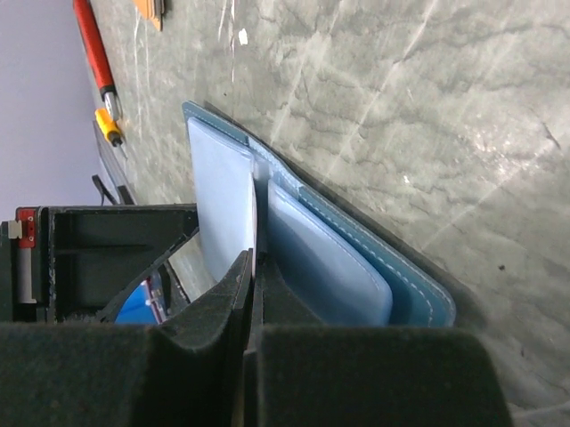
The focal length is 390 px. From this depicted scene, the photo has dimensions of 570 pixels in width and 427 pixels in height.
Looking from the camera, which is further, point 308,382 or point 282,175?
point 282,175

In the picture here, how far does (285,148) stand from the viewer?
13.8cm

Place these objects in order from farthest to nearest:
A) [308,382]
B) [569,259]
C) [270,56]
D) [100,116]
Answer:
[100,116], [270,56], [569,259], [308,382]

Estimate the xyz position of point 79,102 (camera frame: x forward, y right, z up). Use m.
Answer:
(0.627, -0.342, 0.184)

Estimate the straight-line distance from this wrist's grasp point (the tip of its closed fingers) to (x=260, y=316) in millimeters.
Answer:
64

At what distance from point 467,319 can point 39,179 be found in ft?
2.453

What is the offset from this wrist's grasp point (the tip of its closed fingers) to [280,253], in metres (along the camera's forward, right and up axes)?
(0.003, 0.009, 0.002)

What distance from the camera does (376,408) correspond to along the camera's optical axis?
29 mm

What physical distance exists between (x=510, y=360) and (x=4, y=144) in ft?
2.409

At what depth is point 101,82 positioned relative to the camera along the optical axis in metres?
0.399

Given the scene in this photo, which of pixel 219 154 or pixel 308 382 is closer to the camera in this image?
pixel 308 382

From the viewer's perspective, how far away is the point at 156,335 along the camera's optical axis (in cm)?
3.5

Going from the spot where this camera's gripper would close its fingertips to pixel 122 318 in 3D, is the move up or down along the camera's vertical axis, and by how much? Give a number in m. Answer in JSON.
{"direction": "down", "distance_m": 0.150}

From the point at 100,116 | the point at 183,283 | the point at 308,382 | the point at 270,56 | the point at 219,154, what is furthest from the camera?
the point at 100,116

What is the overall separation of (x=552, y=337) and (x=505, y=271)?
0.014 meters

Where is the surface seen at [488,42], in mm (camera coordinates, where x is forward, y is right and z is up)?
(69, 36, 30)

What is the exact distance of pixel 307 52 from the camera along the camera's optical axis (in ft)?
0.370

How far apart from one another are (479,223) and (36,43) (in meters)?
0.668

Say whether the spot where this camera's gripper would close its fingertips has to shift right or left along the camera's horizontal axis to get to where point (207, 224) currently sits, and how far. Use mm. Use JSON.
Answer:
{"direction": "left", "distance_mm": 33}

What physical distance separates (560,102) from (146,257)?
20.4cm

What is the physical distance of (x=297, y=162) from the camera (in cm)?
13.3

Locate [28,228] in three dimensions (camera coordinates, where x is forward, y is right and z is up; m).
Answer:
(0.193, -0.132, -0.008)

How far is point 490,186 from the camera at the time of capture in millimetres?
76

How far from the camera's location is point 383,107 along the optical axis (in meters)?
0.094

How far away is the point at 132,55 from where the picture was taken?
0.298 metres

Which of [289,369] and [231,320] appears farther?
[231,320]
